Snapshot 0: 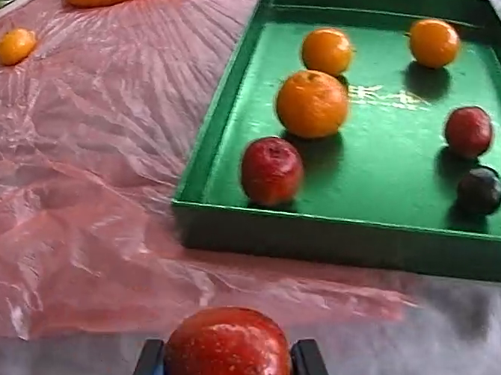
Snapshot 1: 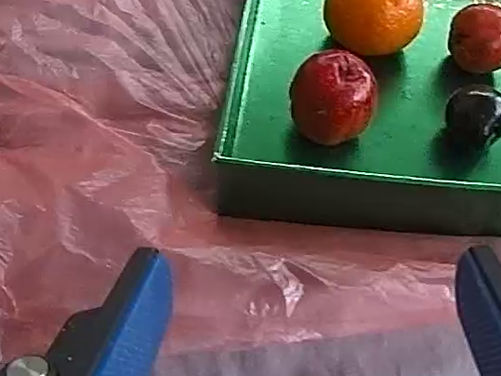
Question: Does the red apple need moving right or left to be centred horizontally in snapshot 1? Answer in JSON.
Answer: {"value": "left"}

